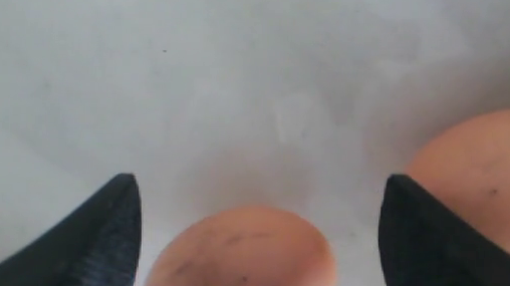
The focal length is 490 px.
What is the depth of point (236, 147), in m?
0.159
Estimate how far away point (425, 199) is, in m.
0.103
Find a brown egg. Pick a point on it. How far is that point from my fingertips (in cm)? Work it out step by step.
Where the fingertips would meet: pixel (263, 209), depth ≈ 12.0 cm
Brown egg: pixel (250, 273), depth ≈ 12.5 cm
Forward = object depth - fingertip depth = 12.5 - 12.0 = 0.5 cm
Right of the fingertips ≈ -0.3 cm
Down from the fingertips ≈ 1.7 cm
Straight-line distance = √(forward² + right² + down²) = √(0.5² + (-0.3)² + 1.7²) = 1.8 cm
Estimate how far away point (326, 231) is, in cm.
16.9
